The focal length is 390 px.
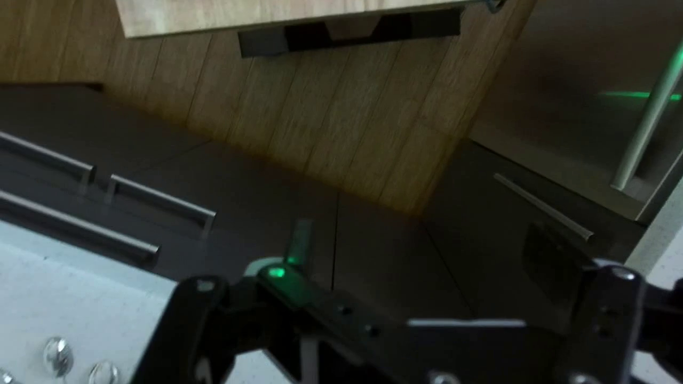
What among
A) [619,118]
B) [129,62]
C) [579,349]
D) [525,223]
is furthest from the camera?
[129,62]

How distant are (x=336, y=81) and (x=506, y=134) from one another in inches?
21.54

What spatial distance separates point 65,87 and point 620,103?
1296 mm

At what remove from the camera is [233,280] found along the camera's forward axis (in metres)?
0.538

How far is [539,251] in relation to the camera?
0.486 feet

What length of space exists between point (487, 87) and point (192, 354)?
128.5cm

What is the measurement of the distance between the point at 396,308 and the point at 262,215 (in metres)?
0.326

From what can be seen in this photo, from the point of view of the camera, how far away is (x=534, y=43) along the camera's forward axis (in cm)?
99.6

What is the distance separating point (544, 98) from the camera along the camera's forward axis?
0.814m

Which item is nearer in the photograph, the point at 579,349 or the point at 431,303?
the point at 579,349

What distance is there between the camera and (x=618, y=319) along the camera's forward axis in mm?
92

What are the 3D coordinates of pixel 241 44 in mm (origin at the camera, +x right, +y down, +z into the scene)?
(-289, -422, 1107)

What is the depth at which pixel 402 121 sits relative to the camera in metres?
1.251

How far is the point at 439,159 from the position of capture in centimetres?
127.8

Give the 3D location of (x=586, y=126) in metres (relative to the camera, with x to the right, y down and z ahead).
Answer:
(0.389, -0.107, 0.628)

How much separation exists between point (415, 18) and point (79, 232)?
3.213 ft

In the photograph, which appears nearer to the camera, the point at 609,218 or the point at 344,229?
the point at 609,218

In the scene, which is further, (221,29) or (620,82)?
(620,82)

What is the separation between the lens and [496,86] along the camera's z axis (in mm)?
1146

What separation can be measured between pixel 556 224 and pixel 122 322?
59.4 cm

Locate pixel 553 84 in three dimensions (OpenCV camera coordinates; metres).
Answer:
(0.430, -0.224, 0.804)

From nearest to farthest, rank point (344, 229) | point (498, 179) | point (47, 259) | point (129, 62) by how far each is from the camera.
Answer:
point (47, 259), point (498, 179), point (344, 229), point (129, 62)

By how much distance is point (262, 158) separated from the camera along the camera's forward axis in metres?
1.247
